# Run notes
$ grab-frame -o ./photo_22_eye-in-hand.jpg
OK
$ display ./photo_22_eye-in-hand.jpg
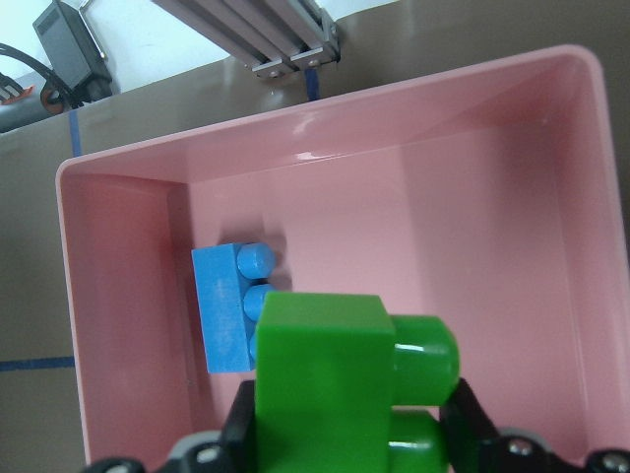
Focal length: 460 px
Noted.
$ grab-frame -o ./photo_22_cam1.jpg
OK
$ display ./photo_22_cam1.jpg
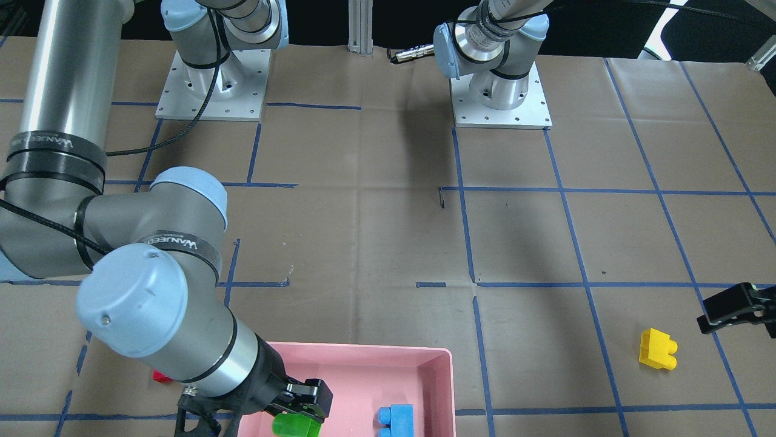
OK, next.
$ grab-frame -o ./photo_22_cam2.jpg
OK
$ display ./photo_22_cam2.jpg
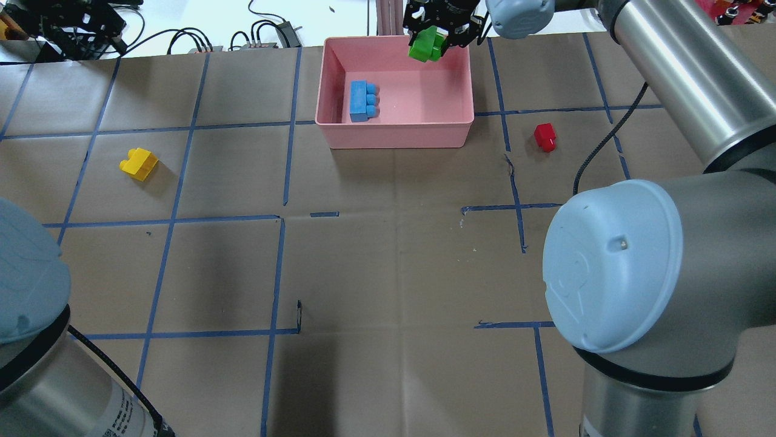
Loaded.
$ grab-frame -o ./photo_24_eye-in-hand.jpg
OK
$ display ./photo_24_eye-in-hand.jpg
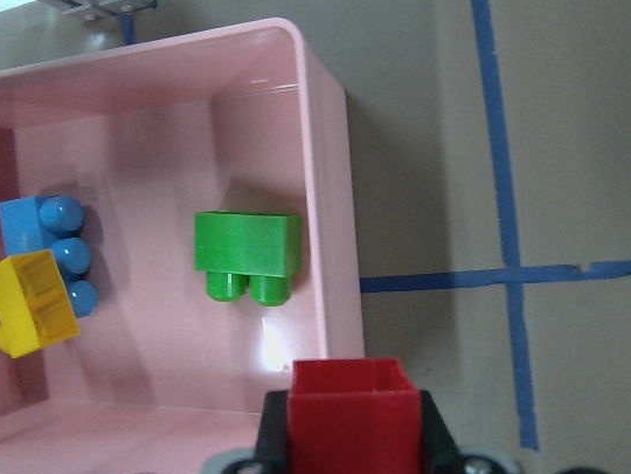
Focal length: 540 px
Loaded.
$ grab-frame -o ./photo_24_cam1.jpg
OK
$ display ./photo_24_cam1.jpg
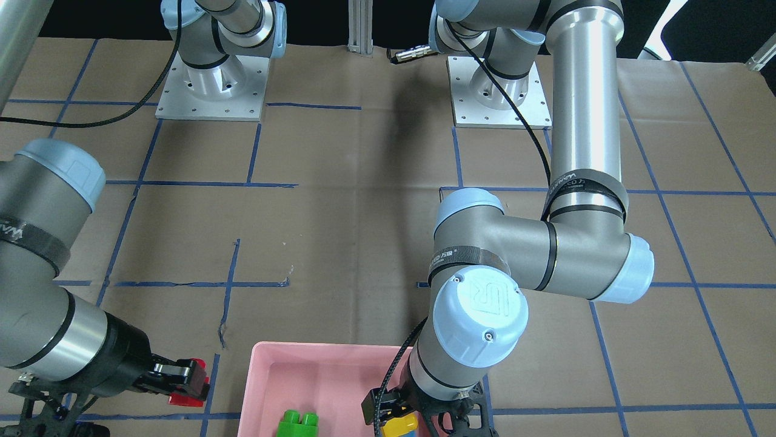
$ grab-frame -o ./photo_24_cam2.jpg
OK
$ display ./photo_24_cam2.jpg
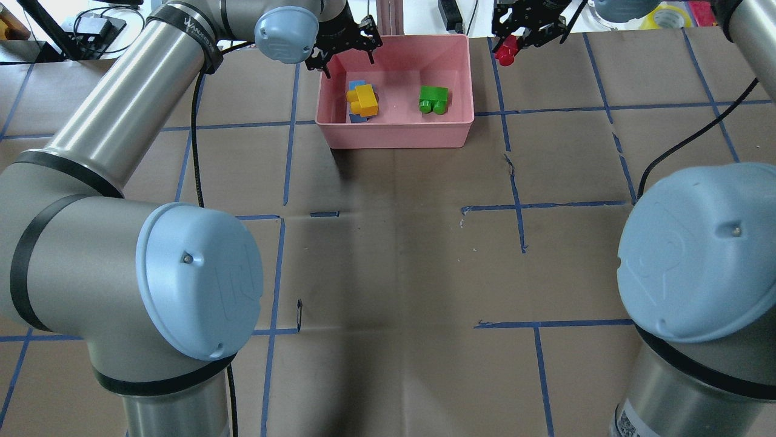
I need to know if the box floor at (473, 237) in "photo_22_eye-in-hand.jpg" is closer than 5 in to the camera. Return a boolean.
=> False
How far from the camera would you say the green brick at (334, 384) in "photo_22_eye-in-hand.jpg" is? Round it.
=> Approximately 5 in.
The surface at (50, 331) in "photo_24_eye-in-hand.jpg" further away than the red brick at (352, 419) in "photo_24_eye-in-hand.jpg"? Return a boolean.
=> True
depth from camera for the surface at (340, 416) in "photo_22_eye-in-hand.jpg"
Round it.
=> Estimated at 5 in.
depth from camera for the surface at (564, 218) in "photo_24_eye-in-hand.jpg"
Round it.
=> I'd say 12 in.
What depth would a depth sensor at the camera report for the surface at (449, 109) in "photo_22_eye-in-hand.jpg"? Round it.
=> 10 in.
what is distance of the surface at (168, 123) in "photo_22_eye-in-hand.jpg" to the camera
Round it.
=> That's 16 in.
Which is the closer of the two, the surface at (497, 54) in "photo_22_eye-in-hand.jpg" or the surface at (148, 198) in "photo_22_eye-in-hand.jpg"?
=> The surface at (497, 54) in "photo_22_eye-in-hand.jpg" is closer to the camera.
